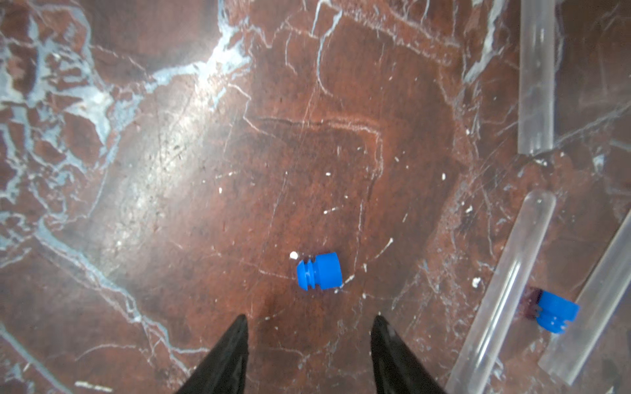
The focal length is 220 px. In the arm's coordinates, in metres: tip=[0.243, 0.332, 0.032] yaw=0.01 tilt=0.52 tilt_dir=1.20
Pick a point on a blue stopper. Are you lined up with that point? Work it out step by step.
Blue stopper: at (320, 273)
Going straight down, the gripper lands at: (300, 301)
Offset right in the picture: about 0.009 m
Offset up in the picture: about 0.017 m
Picture right, in the arm's axes = (cos(yaw), sin(yaw)) = (cos(0.01), sin(0.01)) = (1.000, 0.010)
Picture up, in the arm's axes = (-sin(yaw), cos(yaw)) = (-0.010, 1.000)
Move = offset right * picture right + offset up * picture up = 0.009 * (1.000, 0.010) + 0.017 * (-0.010, 1.000) = (0.009, 0.017) m
Target = tip + move = (0.243, 0.332) + (0.009, 0.017) = (0.252, 0.349) m
Length of the move = sqrt(0.009^2 + 0.017^2) = 0.019 m
Lined up (within 0.02 m)? 0.019 < 0.02, so yes
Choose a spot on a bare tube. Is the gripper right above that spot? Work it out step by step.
Bare tube: at (491, 322)
Going straight down, the gripper lands at: (300, 301)
Offset right in the picture: about 0.114 m
Offset up in the picture: about -0.015 m
Picture right, in the arm's axes = (cos(yaw), sin(yaw)) = (cos(0.01), sin(0.01)) = (1.000, 0.010)
Picture up, in the arm's axes = (-sin(yaw), cos(yaw)) = (-0.010, 1.000)
Move = offset right * picture right + offset up * picture up = 0.114 * (1.000, 0.010) + (-0.015) * (-0.010, 1.000) = (0.114, -0.014) m
Target = tip + move = (0.243, 0.332) + (0.114, -0.014) = (0.357, 0.318) m
Length of the move = sqrt(0.114^2 + (-0.014)^2) = 0.115 m
Lined up (within 0.02 m)? 0.115 >= 0.02, so no
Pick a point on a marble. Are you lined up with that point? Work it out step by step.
Marble: at (226, 134)
Going straight down, the gripper lands at: (300, 301)
Offset right in the picture: about -0.038 m
Offset up in the picture: about 0.080 m
Picture right, in the arm's axes = (cos(yaw), sin(yaw)) = (cos(0.01), sin(0.01)) = (1.000, 0.010)
Picture up, in the arm's axes = (-sin(yaw), cos(yaw)) = (-0.010, 1.000)
Move = offset right * picture right + offset up * picture up = -0.038 * (1.000, 0.010) + 0.080 * (-0.010, 1.000) = (-0.039, 0.080) m
Target = tip + move = (0.243, 0.332) + (-0.039, 0.080) = (0.204, 0.412) m
Length of the move = sqrt((-0.039)^2 + 0.080^2) = 0.089 m
Lined up (within 0.02 m)? 0.089 >= 0.02, so no
